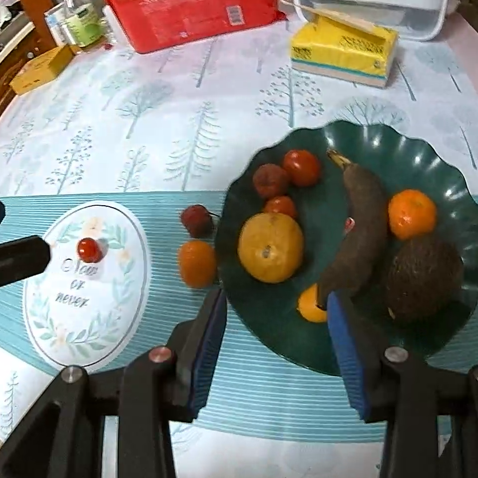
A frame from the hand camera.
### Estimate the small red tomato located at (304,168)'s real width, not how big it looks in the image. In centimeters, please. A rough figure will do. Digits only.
3

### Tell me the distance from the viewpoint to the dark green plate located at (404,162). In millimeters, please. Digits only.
283

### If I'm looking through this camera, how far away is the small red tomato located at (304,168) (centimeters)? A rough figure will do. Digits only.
28

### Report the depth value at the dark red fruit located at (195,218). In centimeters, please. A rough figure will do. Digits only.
27

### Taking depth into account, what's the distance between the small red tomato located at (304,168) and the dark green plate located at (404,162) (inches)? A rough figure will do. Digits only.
4

